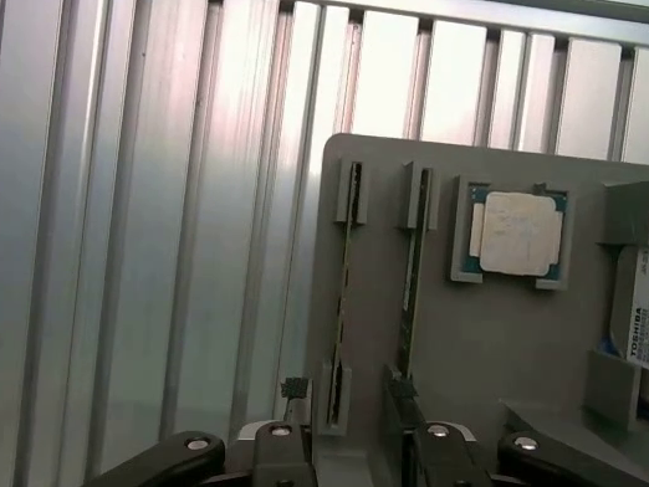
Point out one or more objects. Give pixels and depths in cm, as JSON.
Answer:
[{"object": "square silver CPU chip", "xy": [517, 232], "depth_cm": 26.2}, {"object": "grey tray", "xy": [485, 354], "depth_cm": 27.5}]

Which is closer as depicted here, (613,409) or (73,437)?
(613,409)

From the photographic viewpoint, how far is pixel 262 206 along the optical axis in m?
0.282

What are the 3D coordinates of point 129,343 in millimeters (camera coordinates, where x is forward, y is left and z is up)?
(279, 112, -57)

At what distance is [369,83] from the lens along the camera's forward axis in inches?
11.06

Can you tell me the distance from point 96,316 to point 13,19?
0.577 feet

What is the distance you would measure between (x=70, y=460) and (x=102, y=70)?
22.6 centimetres

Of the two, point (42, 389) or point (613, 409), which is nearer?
point (613, 409)

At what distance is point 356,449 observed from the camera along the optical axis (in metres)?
0.271

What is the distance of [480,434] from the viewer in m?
0.276

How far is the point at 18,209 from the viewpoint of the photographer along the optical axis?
276 millimetres

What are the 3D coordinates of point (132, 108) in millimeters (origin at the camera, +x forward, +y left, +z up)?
(280, 110, 78)

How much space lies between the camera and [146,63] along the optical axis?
27.7cm

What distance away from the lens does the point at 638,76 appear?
28.6cm

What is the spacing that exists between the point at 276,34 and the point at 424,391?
22.1 cm

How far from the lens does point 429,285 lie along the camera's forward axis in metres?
0.273

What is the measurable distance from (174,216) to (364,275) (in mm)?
113

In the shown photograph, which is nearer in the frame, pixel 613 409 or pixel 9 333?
pixel 613 409
